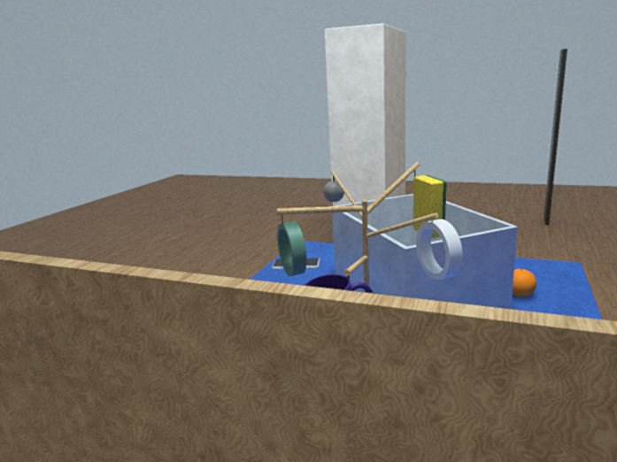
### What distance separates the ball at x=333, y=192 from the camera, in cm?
Around 91.8 cm

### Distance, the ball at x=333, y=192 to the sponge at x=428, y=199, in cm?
Around 19.0 cm

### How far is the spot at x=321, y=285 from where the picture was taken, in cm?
Around 73.3 cm

